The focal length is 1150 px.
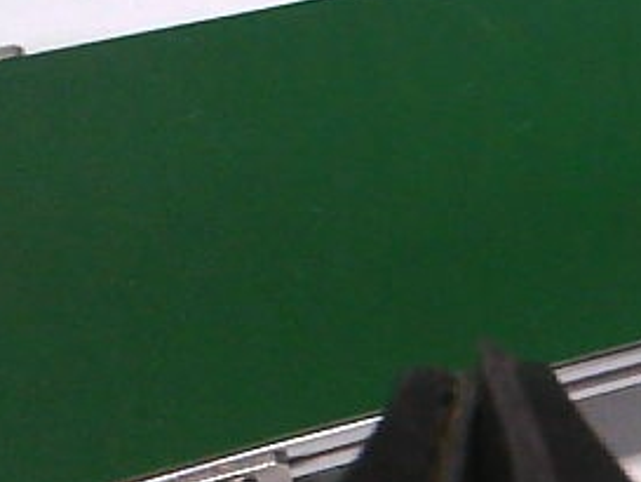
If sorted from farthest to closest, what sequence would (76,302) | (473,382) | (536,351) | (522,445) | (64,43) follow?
(64,43), (76,302), (536,351), (473,382), (522,445)

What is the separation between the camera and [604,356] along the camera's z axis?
297 mm

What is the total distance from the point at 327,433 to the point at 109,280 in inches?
2.97

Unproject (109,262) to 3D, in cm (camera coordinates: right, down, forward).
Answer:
(-5.7, 0.5, 32.6)

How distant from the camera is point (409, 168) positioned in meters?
0.33

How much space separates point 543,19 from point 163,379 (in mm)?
164

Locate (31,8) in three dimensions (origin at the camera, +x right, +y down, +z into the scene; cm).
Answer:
(-11.5, -9.4, 48.1)

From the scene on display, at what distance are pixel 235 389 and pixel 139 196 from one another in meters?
0.07

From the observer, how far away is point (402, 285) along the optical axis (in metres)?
0.31

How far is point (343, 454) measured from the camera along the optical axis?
0.30 metres

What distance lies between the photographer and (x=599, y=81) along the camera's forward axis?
0.35m

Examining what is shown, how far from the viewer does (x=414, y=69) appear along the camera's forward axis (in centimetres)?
35.5

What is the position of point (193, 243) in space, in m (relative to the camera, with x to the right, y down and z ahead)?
(-0.035, 0.000, 0.327)

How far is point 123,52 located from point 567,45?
13.9cm

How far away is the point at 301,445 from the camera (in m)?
0.29

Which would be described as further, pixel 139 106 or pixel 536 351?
pixel 139 106

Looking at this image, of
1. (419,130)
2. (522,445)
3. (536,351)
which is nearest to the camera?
(522,445)

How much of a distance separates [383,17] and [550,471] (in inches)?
11.54

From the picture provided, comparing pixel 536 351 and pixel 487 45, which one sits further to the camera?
pixel 487 45

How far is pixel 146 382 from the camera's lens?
304 mm

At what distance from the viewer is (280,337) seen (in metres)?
0.31

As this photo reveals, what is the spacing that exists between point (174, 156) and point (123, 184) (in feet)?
0.06

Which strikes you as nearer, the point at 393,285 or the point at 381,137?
the point at 393,285
